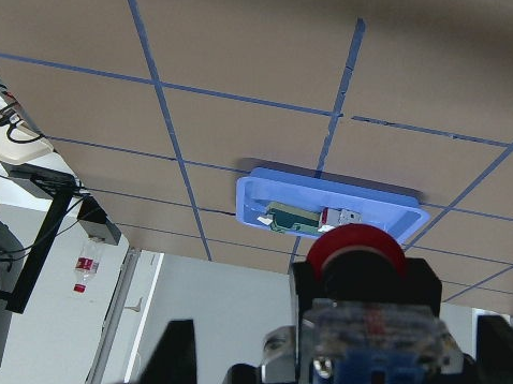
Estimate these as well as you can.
[INFO] forward reach from fingertips to the red cap @ (352, 237) (centimeters): 3.2
[INFO] the red cap @ (352, 237) sideways distance from gripper (centimeters; use signs: + is left): -0.9
[INFO] tool-frame up/down offset to the red cap @ (352, 237) (centimeters; use signs: + is up): +2.3
